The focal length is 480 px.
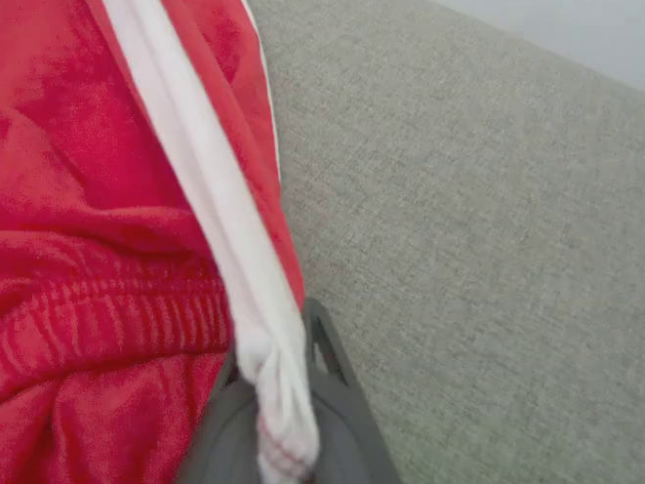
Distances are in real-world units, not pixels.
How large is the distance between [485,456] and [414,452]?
18 millimetres

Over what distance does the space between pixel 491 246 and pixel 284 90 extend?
96 mm

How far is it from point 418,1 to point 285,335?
238mm

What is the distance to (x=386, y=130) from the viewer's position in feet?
0.61

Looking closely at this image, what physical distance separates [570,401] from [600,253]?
0.06 metres

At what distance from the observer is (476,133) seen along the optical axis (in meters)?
0.20

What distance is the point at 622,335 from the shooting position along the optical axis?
5.87 inches

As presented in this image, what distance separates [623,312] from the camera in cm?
15.4

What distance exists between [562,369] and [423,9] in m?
0.20

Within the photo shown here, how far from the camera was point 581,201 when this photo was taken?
0.599 feet

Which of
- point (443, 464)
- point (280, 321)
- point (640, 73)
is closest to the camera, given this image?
point (280, 321)

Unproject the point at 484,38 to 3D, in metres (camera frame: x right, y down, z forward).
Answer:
(0.081, -0.102, 0.249)

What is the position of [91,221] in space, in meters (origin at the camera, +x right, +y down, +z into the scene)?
(-0.053, -0.005, 0.107)

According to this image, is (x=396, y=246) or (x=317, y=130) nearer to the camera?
(x=396, y=246)

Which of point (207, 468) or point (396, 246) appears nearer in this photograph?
point (207, 468)

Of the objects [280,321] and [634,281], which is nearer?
[280,321]

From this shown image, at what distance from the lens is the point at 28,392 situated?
8.9 centimetres

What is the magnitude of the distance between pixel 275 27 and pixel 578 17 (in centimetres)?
26.3

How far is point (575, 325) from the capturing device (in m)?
0.15

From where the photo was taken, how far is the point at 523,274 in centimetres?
15.5

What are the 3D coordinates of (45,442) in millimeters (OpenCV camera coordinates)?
(-54, 39, 88)

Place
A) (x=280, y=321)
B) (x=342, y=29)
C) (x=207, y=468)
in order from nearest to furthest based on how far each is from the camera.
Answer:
(x=207, y=468)
(x=280, y=321)
(x=342, y=29)

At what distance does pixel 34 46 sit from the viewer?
14.7 centimetres
